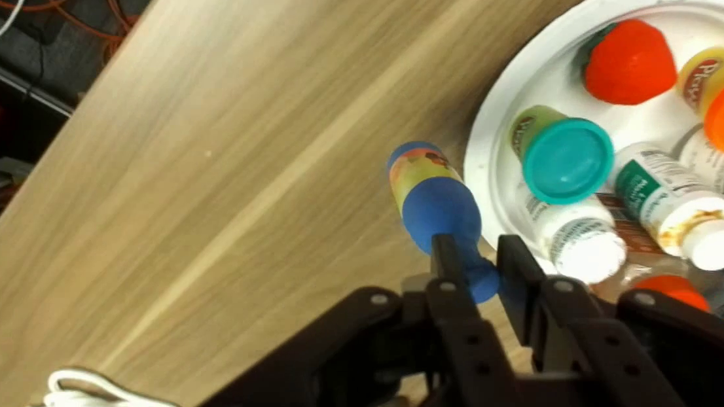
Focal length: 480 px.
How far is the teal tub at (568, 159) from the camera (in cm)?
27.5
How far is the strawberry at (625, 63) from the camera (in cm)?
26.2
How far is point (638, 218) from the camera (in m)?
0.303
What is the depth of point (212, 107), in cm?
29.9
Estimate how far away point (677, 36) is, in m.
0.289
